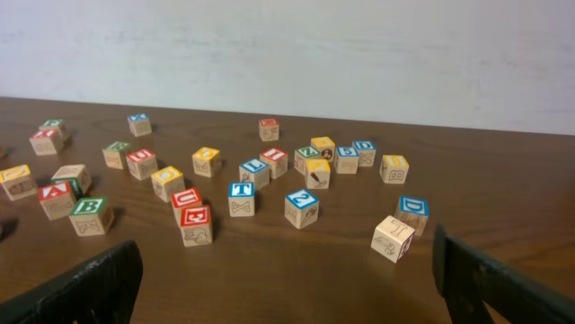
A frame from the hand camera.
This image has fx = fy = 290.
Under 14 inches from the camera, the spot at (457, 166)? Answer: nope
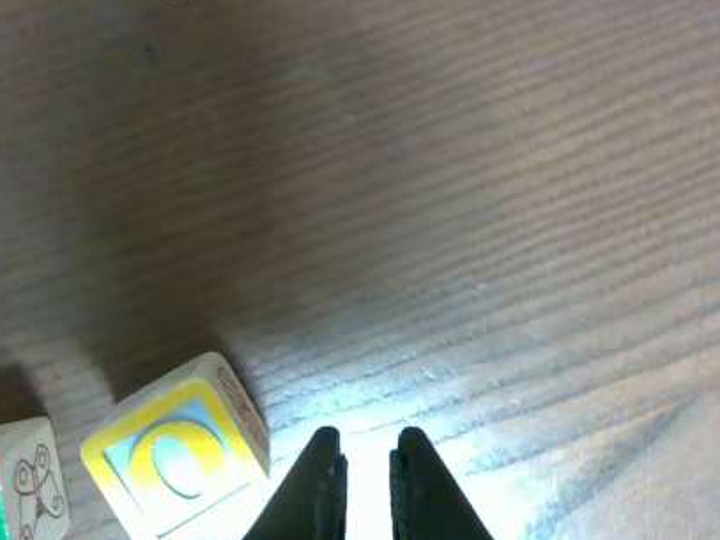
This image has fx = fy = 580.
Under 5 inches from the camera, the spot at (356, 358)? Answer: nope
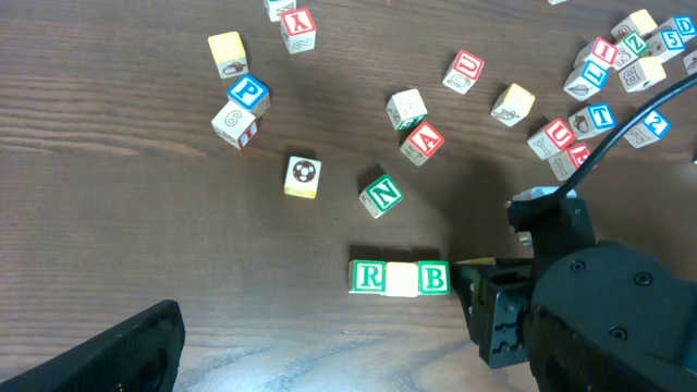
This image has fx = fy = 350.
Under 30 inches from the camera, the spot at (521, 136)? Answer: yep
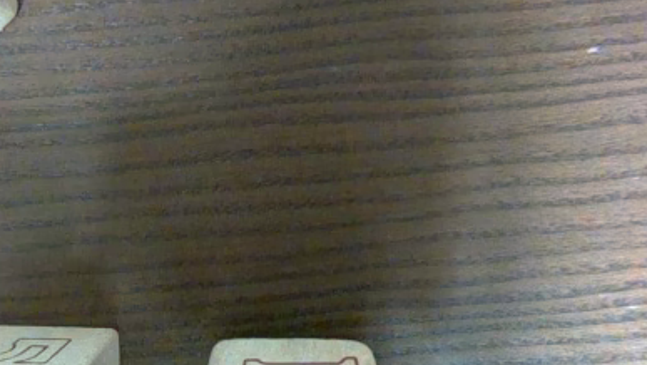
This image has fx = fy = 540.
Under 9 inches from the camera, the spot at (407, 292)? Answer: yep
